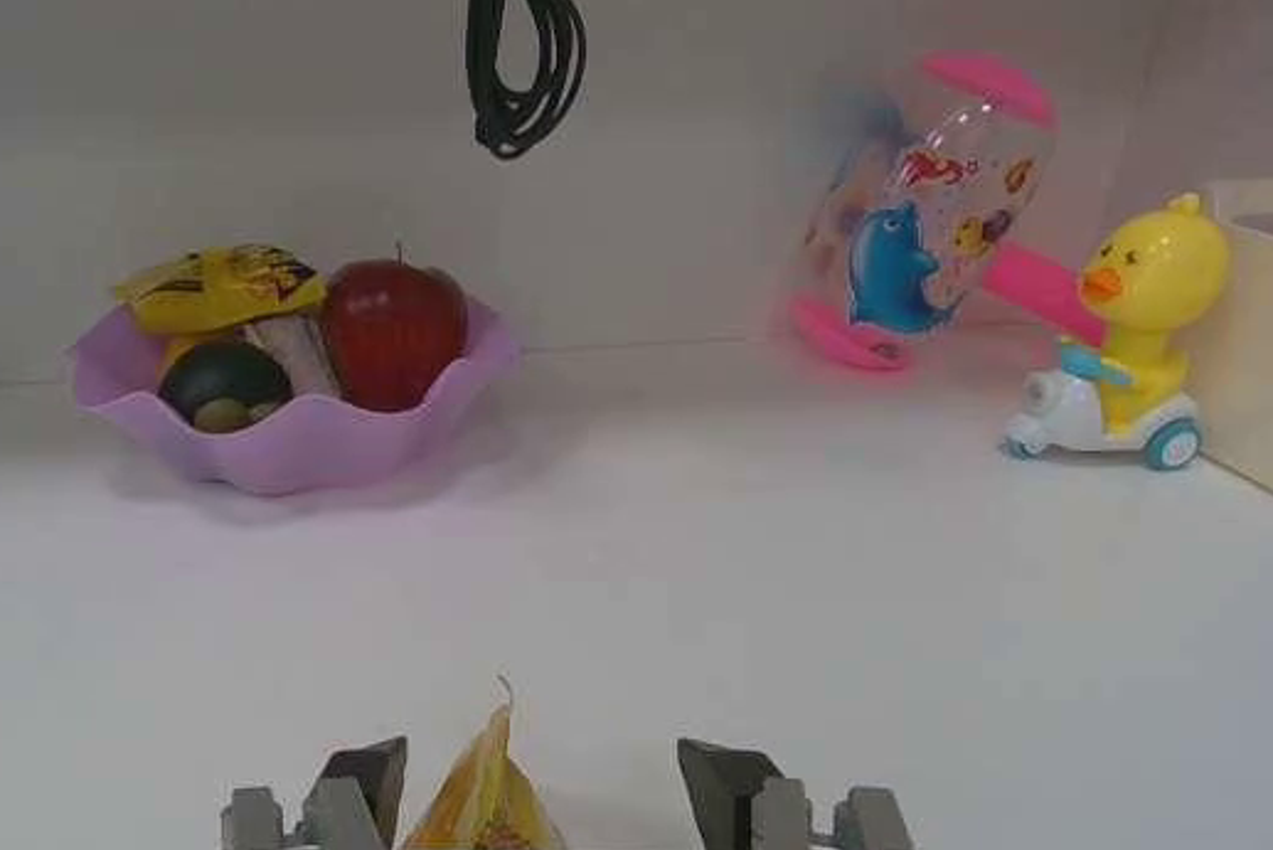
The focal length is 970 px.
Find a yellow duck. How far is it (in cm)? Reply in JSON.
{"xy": [1158, 272], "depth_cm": 42.5}
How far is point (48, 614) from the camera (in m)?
0.367
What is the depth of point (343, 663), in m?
0.343
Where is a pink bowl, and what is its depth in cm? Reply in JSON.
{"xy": [321, 442], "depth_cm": 41.4}
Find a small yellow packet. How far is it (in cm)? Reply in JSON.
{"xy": [205, 289], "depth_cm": 46.6}
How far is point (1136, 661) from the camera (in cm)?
34.2
